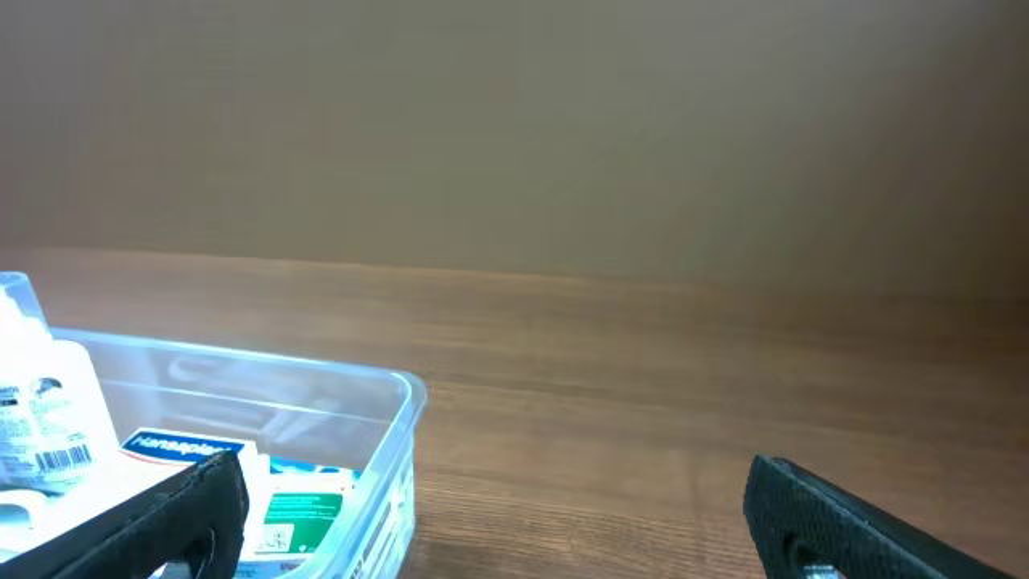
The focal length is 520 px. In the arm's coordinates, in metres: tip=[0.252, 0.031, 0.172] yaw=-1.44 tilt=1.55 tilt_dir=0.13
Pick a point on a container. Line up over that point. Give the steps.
Container: pixel (327, 412)
Going straight down, the gripper lands: below the image
Offset right in the image: about -0.107 m
Offset up in the image: about 0.171 m
Image right, in the arm's axes = (cos(yaw), sin(yaw)) = (cos(-1.44), sin(-1.44)) = (0.130, -0.991)
Image up, in the arm's axes = (-sin(yaw), cos(yaw)) = (0.991, 0.130)
Move = offset right * image right + offset up * image up = -0.107 * (0.130, -0.991) + 0.171 * (0.991, 0.130) = (0.156, 0.128) m
Goal = tip + move = (0.252, 0.031) + (0.156, 0.128) = (0.408, 0.159) m
Length of the move = sqrt(0.156^2 + 0.128^2) = 0.202 m
Already lined up (within 0.02 m)? 0.202 >= 0.02, so no
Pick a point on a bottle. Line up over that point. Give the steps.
Bottle: pixel (58, 439)
Going straight down, the gripper lands: below the image
Offset right in the image: about -0.257 m
Offset up in the image: about 0.156 m
Image right, in the arm's axes = (cos(yaw), sin(yaw)) = (cos(-1.44), sin(-1.44)) = (0.130, -0.991)
Image up, in the arm's axes = (-sin(yaw), cos(yaw)) = (0.991, 0.130)
Move = offset right * image right + offset up * image up = -0.257 * (0.130, -0.991) + 0.156 * (0.991, 0.130) = (0.121, 0.275) m
Goal = tip + move = (0.252, 0.031) + (0.121, 0.275) = (0.373, 0.306) m
Length of the move = sqrt(0.121^2 + 0.275^2) = 0.300 m
Already lined up (within 0.02 m)? 0.300 >= 0.02, so no
